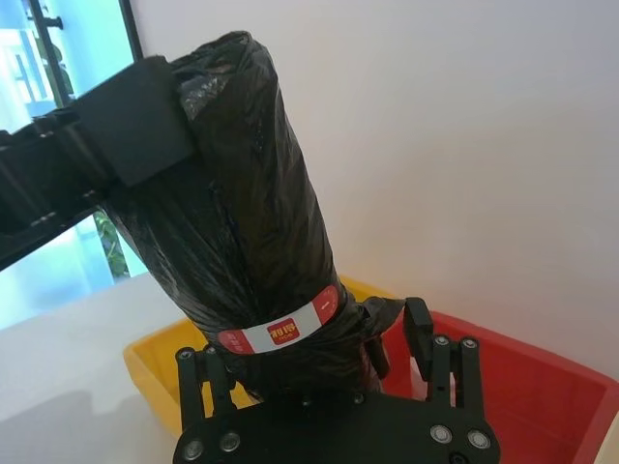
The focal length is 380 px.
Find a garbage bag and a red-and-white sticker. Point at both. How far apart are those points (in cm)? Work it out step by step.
Garbage bag: pixel (226, 226), depth ~ 9.6 cm
Red-and-white sticker: pixel (288, 329), depth ~ 11.4 cm
Difference in the image plane ~ 3.4 cm
Depth difference = 11.4 - 9.6 = 1.8 cm
Distance = sqrt(difference in the image plane**2 + depth difference**2) = sqrt(3.4**2 + 1.8**2) = 3.8 cm
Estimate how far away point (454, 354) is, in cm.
14.4
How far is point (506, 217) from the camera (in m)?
0.358
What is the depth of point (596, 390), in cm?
26.9
